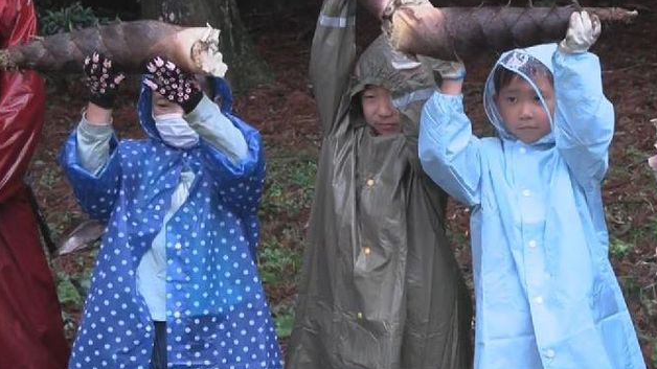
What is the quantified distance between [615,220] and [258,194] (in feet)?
11.3

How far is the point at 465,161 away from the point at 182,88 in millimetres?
872

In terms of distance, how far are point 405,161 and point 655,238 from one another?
3003mm

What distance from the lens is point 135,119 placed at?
10664 millimetres

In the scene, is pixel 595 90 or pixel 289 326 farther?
pixel 289 326

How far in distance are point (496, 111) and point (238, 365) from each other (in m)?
1.14

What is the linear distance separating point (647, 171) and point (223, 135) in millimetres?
4414

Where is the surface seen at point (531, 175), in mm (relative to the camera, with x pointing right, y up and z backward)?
(624, 29, -4160)

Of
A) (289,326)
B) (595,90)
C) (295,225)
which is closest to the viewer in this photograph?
(595,90)

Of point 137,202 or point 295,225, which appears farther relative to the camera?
point 295,225

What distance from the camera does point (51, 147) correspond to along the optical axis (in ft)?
34.4

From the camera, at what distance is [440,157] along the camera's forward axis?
4.09 meters

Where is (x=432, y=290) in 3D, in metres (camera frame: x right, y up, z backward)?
(0.33, -0.34, -4.36)

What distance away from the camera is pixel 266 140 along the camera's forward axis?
988 cm

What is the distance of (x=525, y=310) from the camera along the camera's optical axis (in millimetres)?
4094

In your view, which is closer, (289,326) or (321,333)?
(321,333)

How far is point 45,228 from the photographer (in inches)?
196

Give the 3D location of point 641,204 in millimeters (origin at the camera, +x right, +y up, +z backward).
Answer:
(1745, -110, -7506)

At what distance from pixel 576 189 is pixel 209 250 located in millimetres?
1165

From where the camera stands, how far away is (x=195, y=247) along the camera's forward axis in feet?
14.1

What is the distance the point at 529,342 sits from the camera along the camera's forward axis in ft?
13.4

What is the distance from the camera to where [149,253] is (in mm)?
4327

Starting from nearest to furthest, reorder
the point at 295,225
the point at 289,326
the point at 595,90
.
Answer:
the point at 595,90 → the point at 289,326 → the point at 295,225
